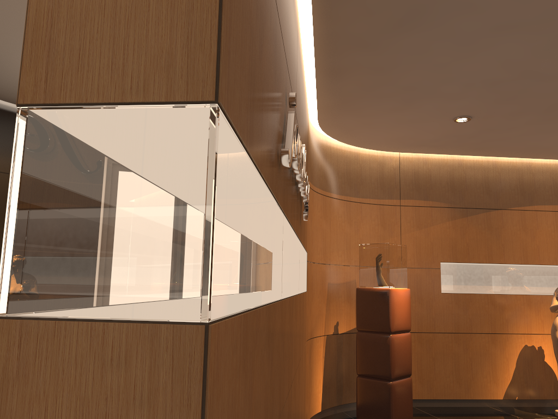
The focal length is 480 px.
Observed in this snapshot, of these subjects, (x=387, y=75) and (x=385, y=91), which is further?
(x=385, y=91)

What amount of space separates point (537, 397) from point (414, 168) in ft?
11.1

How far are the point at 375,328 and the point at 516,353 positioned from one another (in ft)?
7.82

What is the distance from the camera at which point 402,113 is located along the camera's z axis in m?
5.05

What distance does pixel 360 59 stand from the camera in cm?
387

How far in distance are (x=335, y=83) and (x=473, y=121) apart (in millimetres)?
1852

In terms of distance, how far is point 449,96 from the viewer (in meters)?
4.58

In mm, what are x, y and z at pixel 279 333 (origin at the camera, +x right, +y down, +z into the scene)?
(1, 534, 2081)

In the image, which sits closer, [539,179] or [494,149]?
[494,149]

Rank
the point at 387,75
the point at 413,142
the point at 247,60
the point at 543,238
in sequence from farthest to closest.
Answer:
the point at 543,238 → the point at 413,142 → the point at 387,75 → the point at 247,60

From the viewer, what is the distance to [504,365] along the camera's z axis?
20.8 feet

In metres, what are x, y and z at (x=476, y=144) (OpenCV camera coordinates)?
(2.50, -0.82, 6.11)

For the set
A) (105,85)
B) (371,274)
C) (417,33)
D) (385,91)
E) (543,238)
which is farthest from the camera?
(543,238)

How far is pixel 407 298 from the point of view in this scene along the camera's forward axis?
18.1ft

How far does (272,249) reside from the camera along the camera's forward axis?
185 centimetres

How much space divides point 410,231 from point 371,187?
30.7 inches

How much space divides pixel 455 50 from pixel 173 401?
3.60 m

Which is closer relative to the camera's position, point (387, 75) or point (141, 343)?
point (141, 343)

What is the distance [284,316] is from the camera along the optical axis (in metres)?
2.32

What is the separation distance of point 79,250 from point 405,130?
16.9 ft

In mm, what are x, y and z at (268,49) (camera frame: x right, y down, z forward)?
(-36, -542, 1637)

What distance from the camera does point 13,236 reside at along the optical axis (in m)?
0.90

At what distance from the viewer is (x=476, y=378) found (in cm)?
627
